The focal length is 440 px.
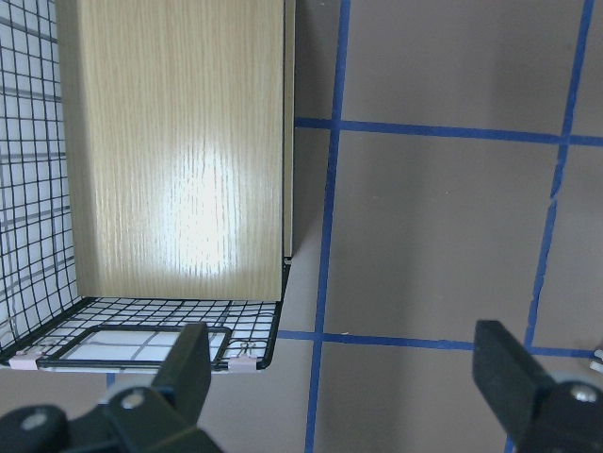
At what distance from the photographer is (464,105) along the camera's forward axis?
460 millimetres

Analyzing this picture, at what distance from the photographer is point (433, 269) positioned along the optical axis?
0.480 m

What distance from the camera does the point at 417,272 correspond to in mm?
481

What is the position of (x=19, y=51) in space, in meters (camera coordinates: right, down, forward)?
(-0.248, -0.154, 0.379)

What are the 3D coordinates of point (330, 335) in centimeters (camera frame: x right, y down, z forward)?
(2.9, 12.0, 48.9)

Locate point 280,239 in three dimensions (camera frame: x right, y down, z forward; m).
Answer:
(-0.024, 0.011, 0.434)

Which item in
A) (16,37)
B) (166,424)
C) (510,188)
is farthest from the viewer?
(510,188)

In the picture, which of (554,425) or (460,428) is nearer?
(554,425)

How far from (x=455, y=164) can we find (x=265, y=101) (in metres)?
0.212

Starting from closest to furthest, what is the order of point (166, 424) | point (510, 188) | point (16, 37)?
point (166, 424) < point (16, 37) < point (510, 188)

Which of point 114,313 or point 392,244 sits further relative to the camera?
point 392,244

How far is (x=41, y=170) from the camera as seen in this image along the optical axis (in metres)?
0.413

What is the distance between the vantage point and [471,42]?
452 mm

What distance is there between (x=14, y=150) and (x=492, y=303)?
49.7cm

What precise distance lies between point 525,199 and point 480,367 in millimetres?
389

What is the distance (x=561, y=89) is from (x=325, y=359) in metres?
0.384

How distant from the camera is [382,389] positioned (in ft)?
1.630

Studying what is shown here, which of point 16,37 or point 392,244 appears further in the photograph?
point 392,244

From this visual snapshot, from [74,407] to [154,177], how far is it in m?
0.298

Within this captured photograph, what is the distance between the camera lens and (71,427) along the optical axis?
0.099m

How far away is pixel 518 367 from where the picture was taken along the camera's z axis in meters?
0.113

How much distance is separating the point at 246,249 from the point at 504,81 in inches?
12.57

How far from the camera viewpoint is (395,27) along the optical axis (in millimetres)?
452
